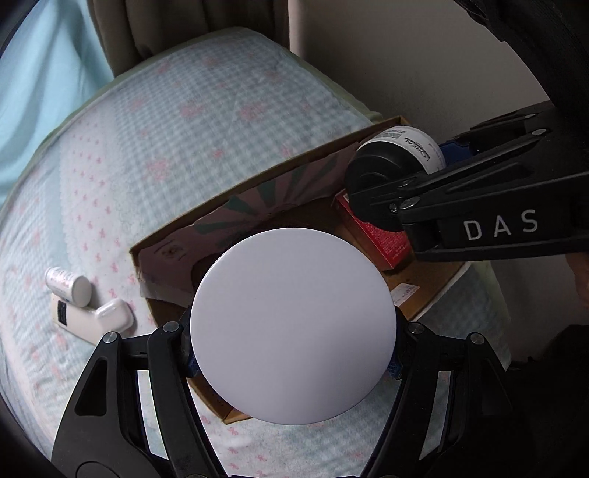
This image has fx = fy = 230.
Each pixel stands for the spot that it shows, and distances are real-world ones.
Measure the spot at pixel x=247, y=227 to the spot at pixel x=323, y=213, straight line. Roughly is fine. Reply in plain English.
Answer:
The real-world distance between the spot at pixel x=247, y=227 and the spot at pixel x=323, y=213 is approximately 0.10m.
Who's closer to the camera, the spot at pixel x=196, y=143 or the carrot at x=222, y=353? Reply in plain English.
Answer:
The camera can't see the carrot from here.
Which one's further back, the white lid at x=293, y=325 or the spot at pixel x=172, y=242? Reply in plain English.
Answer:
From the camera's viewpoint, the farther of the white lid at x=293, y=325 and the spot at pixel x=172, y=242 is the spot at pixel x=172, y=242.
Where in the image can you see a cardboard box?
Answer:
x=177, y=239
